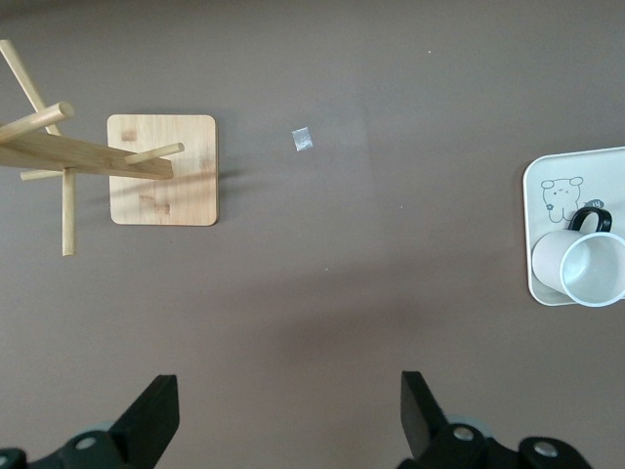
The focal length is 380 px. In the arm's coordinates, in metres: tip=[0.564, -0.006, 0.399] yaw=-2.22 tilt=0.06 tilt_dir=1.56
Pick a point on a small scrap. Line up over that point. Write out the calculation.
Small scrap: at (304, 140)
Spot straight below the gripper: (322, 246)
Offset right in the picture ≈ -0.024 m
Offset up in the picture ≈ 0.156 m
Picture right, in the arm's axes = (cos(yaw), sin(yaw)) = (cos(-2.22), sin(-2.22)) = (-0.605, -0.797)
Picture up, in the arm's axes = (-sin(yaw), cos(yaw)) = (0.797, -0.605)
Move = offset right × picture right + offset up × picture up = -0.024 × (-0.605, -0.797) + 0.156 × (0.797, -0.605) = (0.139, -0.075) m
Target = tip + move = (0.564, -0.006) + (0.139, -0.075) = (0.703, -0.081) m
Distance to move = √(0.139² + (-0.075)²) = 0.158 m
Already lined up (within 0.02 m)? 0.158 ≥ 0.02, so no
